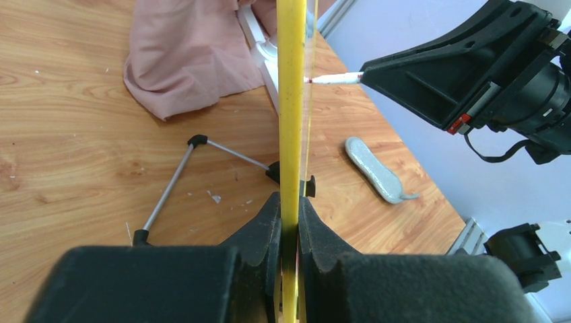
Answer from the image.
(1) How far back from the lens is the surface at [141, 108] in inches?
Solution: 12.8 in
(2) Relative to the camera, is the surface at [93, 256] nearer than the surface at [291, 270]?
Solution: yes
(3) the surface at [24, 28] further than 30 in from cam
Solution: no
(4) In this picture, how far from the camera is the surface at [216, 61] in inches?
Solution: 16.0 in
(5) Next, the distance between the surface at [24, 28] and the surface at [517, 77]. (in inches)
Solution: 17.7 in
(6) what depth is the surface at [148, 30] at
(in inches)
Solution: 12.9 in
